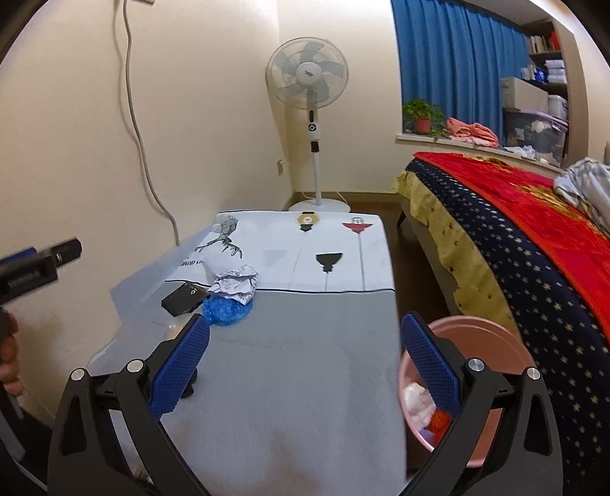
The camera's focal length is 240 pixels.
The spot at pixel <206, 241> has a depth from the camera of 619mm.
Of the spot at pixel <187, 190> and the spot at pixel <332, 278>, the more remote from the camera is the spot at pixel <187, 190>.
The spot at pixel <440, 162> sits 777mm from the camera.
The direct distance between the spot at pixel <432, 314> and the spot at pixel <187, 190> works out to 902mm.
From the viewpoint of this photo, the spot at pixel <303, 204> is 1578mm away.
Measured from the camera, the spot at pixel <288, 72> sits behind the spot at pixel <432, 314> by 230mm.
